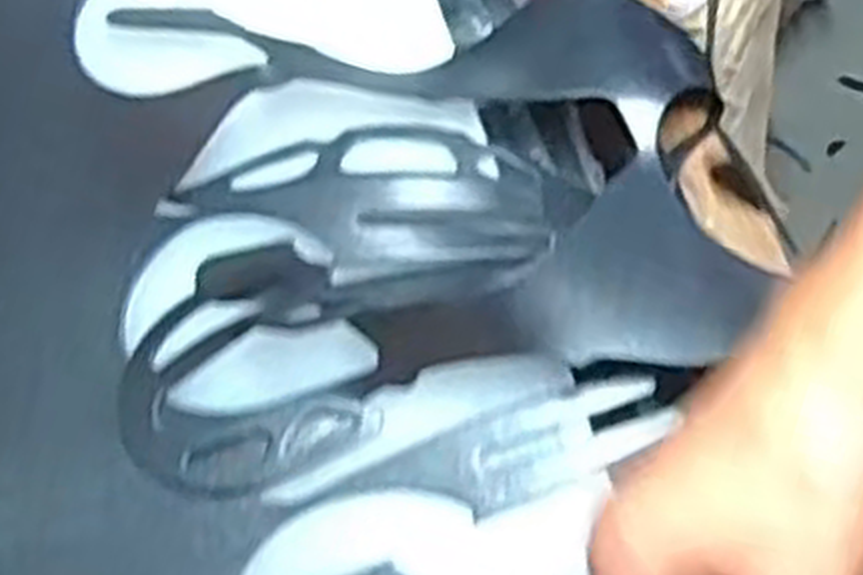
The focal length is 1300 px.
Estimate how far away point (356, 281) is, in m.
0.53
